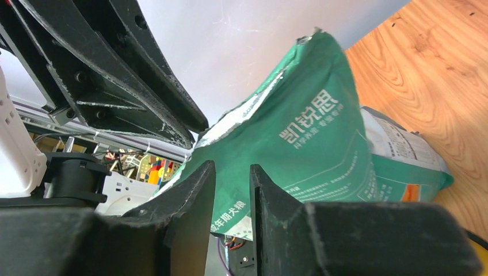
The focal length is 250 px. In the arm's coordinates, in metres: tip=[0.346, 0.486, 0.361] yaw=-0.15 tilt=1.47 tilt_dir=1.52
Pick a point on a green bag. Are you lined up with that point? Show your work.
Green bag: pixel (292, 131)
Spot straight below the gripper: (410, 236)
Gap right in the picture ≈ 0.031 m, ignoring height (the point only appears left of the landing spot because of the viewpoint)
Gap up in the picture ≈ 0.020 m
Picture right, in the arm's axes = (cos(yaw), sin(yaw)) = (cos(-0.15), sin(-0.15)) = (0.989, -0.149)
Picture up, in the arm's axes = (-sin(yaw), cos(yaw)) = (0.149, 0.989)
Move = gap right × picture right + gap up × picture up = 0.031 × (0.989, -0.149) + 0.020 × (0.149, 0.989) = (0.034, 0.015) m
New position = tip + move = (0.346, 0.486) + (0.034, 0.015) = (0.380, 0.501) m
Distance to move = √(0.034² + 0.015²) = 0.037 m
Lined up (within 0.02 m)? 0.037 ≥ 0.02, so no
